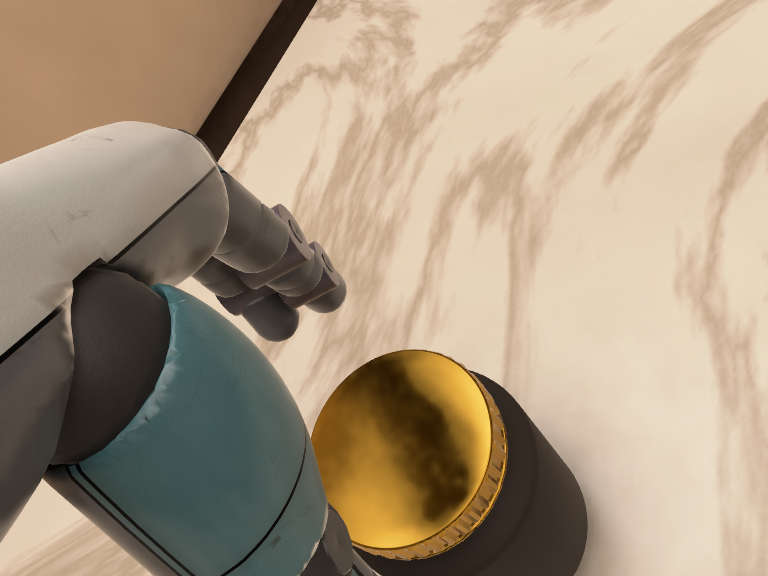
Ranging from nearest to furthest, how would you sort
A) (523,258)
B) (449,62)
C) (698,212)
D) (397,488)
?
(397,488), (698,212), (523,258), (449,62)

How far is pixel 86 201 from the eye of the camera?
0.099 m

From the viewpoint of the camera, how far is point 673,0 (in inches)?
18.38

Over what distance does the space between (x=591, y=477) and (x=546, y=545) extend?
3.06 inches

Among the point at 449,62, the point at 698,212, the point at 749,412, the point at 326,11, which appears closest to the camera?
the point at 749,412

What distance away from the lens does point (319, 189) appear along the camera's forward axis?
1.779ft

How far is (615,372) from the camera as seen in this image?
344 mm

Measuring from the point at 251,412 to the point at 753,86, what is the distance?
41.7cm

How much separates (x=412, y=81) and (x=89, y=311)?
512 millimetres

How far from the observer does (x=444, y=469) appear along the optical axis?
22.0 cm

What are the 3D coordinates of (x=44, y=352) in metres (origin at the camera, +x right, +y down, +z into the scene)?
(-0.043, 0.008, 0.079)

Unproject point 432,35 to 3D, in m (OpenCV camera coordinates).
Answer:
(0.045, -0.233, 0.583)

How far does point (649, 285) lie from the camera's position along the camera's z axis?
0.361 m

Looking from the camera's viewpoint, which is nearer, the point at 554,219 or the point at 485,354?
the point at 485,354

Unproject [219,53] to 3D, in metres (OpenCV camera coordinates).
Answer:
(-0.182, -0.259, 0.697)

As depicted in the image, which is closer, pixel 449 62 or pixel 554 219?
pixel 554 219

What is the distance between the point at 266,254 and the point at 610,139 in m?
0.315

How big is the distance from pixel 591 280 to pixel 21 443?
34.8 cm

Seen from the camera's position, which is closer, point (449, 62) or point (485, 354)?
point (485, 354)

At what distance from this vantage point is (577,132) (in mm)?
444

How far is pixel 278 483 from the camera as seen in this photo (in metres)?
0.105

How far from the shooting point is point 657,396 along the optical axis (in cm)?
32.7
